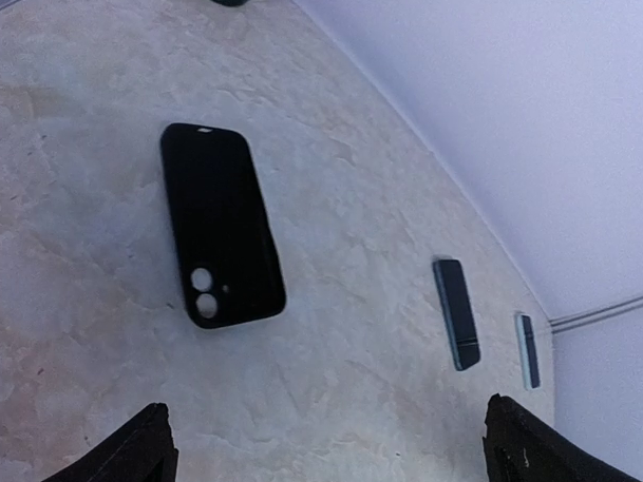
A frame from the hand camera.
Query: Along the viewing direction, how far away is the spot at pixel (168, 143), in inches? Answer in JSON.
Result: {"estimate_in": 9.7}
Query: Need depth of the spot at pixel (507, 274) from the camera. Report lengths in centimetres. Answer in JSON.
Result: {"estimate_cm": 67.5}
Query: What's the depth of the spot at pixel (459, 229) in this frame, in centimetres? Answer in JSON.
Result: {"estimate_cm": 56.9}
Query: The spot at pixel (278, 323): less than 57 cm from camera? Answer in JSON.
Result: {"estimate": true}
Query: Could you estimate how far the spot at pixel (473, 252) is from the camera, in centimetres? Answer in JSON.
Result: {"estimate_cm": 58.1}
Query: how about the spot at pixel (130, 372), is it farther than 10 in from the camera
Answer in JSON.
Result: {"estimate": false}
